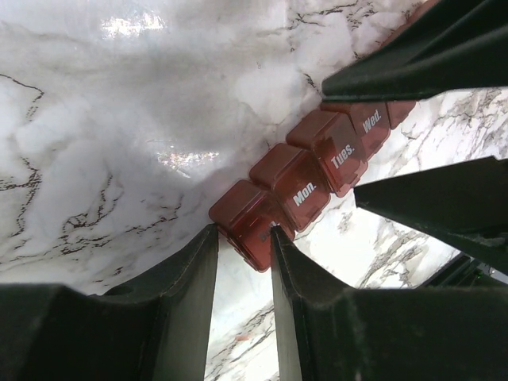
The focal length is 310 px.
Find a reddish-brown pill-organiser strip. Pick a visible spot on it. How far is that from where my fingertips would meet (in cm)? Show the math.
Where the fingertips would meet: pixel (242, 233), depth: about 14.9 cm
Reddish-brown pill-organiser strip: pixel (325, 132), depth: about 14.9 cm
Forward = object depth - fingertip depth = 14.9 - 14.9 = 0.0 cm
Right of the fingertips: about 4.0 cm
Down from the fingertips: about -4.8 cm
Total distance = sqrt(forward^2 + right^2 + down^2) = sqrt(0.0^2 + 4.0^2 + (-4.8)^2) = 6.2 cm
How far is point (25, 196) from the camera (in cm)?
10.6
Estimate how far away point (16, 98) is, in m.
0.096
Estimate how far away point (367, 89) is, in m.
0.106
